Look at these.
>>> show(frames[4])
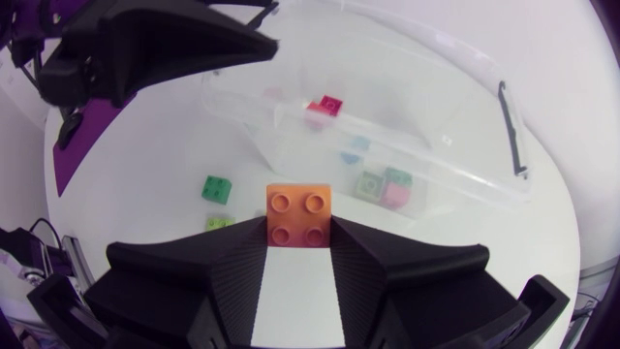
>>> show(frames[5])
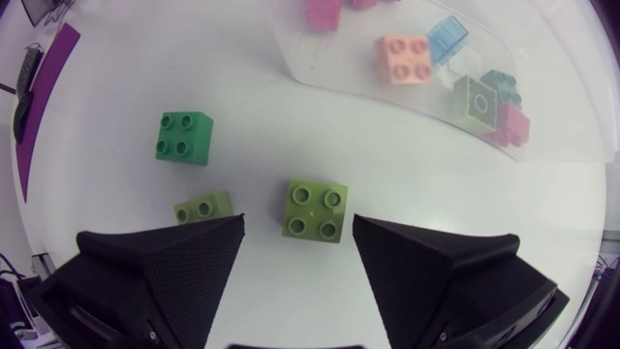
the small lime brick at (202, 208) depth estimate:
11.6 cm
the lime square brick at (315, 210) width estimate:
3.1 cm
